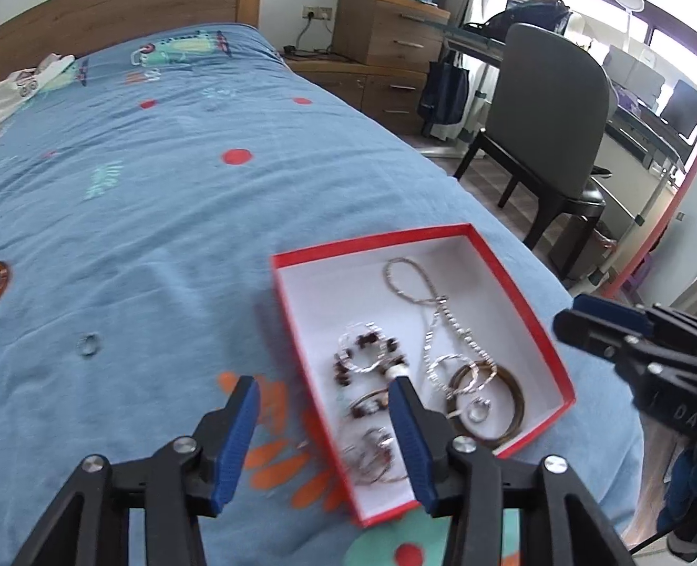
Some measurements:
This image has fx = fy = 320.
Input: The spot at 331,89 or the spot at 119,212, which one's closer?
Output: spot at 119,212
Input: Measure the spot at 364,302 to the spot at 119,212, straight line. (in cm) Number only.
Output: 29.9
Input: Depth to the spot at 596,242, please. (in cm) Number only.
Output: 102.2
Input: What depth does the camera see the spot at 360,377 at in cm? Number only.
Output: 23.6
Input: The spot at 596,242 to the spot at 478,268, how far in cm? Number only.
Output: 114.3
